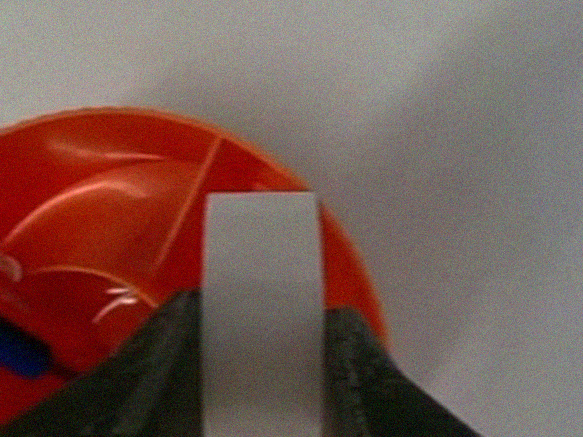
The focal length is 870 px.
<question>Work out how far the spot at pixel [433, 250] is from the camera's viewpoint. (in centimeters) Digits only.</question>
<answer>31.0</answer>
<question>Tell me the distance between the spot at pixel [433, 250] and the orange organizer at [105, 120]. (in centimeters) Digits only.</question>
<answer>13.2</answer>
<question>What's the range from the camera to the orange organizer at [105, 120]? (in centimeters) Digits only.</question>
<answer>23.4</answer>
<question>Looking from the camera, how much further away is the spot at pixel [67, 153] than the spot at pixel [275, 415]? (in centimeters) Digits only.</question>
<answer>10.6</answer>
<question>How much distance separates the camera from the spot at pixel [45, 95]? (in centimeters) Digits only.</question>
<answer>33.0</answer>
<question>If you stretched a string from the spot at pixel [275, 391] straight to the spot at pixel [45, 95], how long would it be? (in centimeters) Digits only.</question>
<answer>22.2</answer>
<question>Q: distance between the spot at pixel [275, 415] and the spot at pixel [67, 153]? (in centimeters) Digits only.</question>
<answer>13.3</answer>
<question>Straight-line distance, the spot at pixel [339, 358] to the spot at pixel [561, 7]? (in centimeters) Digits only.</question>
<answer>24.3</answer>
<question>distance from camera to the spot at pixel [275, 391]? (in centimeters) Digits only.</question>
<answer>14.2</answer>
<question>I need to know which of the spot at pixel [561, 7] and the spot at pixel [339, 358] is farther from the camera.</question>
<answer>spot at pixel [561, 7]</answer>
